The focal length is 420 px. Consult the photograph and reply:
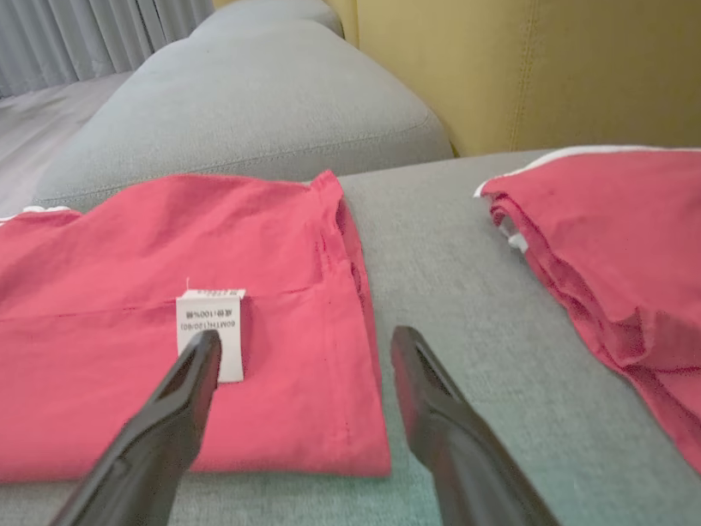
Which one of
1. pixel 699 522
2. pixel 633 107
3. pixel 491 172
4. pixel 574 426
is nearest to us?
pixel 699 522

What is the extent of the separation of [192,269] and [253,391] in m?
0.097

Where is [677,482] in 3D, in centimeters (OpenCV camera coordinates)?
(9.9, 6.6, 12.9)

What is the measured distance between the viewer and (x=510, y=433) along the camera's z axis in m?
0.143

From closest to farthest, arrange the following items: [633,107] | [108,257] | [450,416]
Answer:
[450,416] < [108,257] < [633,107]

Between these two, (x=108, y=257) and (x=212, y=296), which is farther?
(x=108, y=257)

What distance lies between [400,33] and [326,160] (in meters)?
0.457

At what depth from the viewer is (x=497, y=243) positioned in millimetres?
236

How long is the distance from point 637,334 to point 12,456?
23.0 cm

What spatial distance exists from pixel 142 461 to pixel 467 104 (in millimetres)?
557

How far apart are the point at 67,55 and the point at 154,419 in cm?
392.9

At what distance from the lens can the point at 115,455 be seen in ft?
0.208

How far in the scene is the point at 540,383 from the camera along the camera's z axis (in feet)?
0.524

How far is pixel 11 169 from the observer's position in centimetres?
164.0

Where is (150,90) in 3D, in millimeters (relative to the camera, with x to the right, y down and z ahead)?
(-339, -294, 713)

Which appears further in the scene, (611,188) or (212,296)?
(611,188)

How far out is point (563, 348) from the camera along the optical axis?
0.173m

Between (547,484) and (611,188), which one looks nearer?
(547,484)

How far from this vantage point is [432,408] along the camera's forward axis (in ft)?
0.264

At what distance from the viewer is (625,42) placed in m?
0.433

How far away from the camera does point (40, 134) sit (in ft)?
6.585

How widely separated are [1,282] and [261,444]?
189mm

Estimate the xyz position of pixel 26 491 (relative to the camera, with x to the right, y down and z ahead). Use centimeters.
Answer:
(-11.3, 7.9, 12.6)
